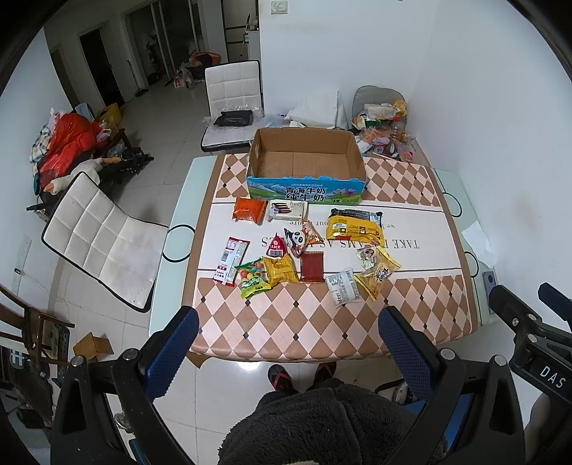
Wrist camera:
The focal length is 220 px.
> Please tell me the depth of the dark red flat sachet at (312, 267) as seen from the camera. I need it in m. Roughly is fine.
0.42 metres.
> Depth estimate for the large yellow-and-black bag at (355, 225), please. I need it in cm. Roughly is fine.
44 centimetres.
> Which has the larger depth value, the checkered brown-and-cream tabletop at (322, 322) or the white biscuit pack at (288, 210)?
The white biscuit pack.
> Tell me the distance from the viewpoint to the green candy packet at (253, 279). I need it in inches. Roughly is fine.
16 inches.
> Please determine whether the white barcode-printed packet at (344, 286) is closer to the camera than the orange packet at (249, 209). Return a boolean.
True
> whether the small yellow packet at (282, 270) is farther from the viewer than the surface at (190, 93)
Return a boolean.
False
